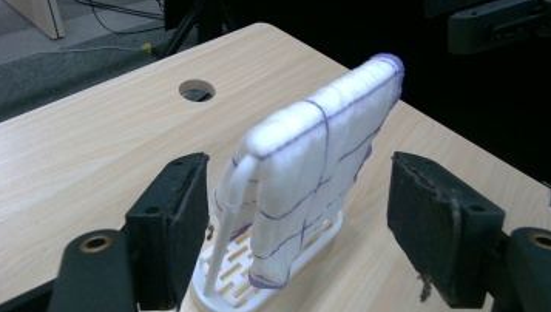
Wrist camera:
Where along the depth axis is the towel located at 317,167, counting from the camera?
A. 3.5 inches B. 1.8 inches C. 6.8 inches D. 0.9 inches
C
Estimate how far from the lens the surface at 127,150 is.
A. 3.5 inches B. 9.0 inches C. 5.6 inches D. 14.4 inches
D
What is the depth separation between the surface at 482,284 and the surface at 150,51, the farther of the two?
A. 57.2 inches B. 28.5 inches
A
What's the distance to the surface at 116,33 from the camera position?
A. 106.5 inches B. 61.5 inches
B
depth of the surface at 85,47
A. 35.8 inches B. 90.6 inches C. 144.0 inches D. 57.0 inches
D
